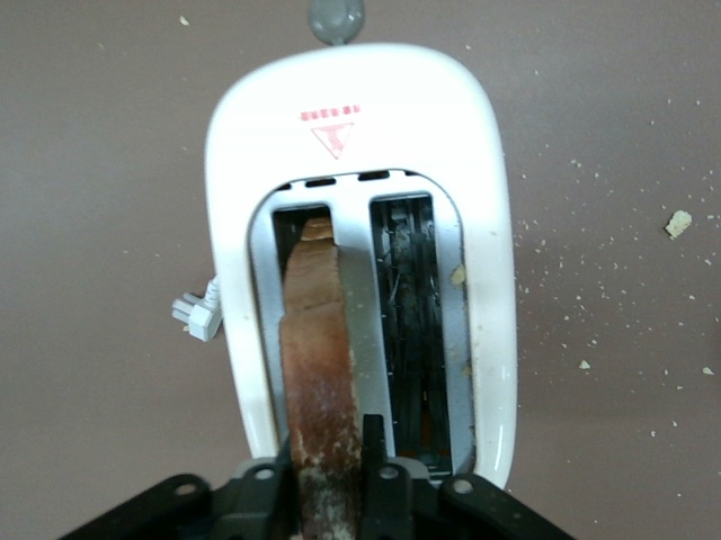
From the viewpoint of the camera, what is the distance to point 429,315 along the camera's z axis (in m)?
0.192

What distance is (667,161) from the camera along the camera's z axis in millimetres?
306

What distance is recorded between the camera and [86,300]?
38.2 centimetres

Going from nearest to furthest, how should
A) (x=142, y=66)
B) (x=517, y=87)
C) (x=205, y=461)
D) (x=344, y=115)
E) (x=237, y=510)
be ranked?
(x=237, y=510) → (x=344, y=115) → (x=517, y=87) → (x=142, y=66) → (x=205, y=461)

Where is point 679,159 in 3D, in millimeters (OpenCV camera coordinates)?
(222, -82, 305)

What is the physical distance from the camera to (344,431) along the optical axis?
11.6 centimetres

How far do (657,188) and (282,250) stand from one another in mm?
278

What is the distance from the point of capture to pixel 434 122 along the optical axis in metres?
0.167

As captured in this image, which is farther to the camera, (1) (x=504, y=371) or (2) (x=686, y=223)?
(2) (x=686, y=223)

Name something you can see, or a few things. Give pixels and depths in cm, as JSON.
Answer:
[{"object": "slice", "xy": [321, 349], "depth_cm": 11.8}, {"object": "toaster", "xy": [361, 125], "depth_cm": 16.9}]

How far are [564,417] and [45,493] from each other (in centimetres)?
49.5

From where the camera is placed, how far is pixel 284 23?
31.9 centimetres

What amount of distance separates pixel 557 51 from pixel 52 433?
1.782 feet

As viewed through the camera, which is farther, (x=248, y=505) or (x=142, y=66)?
(x=142, y=66)

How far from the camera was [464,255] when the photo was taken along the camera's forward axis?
177mm

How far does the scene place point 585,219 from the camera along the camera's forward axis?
1.050 ft

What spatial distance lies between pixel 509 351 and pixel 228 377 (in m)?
0.270

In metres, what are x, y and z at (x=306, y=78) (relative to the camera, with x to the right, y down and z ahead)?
(-0.022, -0.076, 0.168)
